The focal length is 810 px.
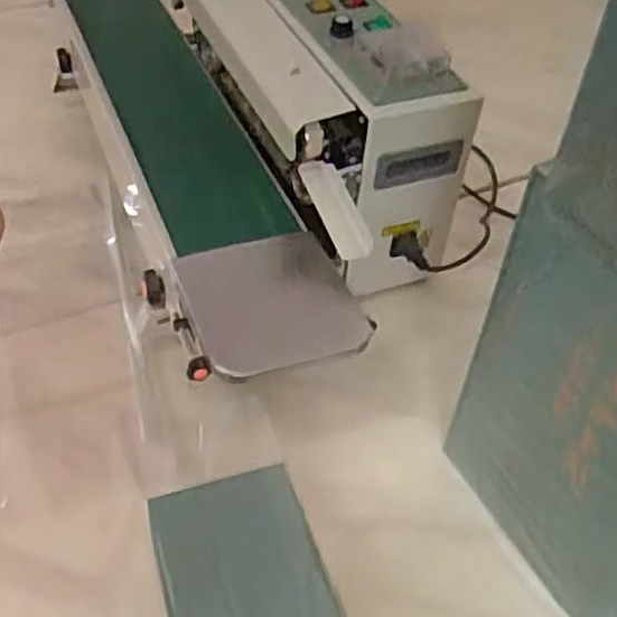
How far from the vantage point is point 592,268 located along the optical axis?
1.850 ft

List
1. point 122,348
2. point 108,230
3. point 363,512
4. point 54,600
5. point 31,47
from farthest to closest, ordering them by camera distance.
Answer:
point 31,47 → point 108,230 → point 122,348 → point 363,512 → point 54,600

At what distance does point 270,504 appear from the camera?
0.507m

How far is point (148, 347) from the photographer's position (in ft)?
2.834

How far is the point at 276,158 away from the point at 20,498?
428 mm

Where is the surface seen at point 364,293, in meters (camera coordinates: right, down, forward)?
(0.066, -0.018, 0.958)

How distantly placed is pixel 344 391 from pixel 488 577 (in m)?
0.220

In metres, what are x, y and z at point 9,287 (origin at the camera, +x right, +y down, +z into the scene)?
(-0.344, -0.024, 0.914)

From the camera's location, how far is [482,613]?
72.9cm

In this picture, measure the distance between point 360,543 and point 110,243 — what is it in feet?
1.492

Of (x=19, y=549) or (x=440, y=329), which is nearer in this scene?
(x=19, y=549)

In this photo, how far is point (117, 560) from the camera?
28.12 inches

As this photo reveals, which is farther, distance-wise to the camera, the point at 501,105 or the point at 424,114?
the point at 501,105

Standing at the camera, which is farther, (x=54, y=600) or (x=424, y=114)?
(x=424, y=114)

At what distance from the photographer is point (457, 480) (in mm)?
803

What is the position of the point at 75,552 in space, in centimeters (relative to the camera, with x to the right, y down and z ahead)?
(-20.6, 21.5, 72.1)

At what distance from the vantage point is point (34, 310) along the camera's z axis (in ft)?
2.991

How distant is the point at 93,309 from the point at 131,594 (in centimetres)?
34.4

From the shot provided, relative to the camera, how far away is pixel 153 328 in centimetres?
85.2

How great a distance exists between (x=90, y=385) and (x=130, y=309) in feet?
0.379

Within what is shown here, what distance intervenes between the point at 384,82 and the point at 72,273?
1.392 ft

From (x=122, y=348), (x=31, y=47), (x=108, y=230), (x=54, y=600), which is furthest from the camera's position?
(x=31, y=47)

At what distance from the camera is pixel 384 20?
85.2 cm
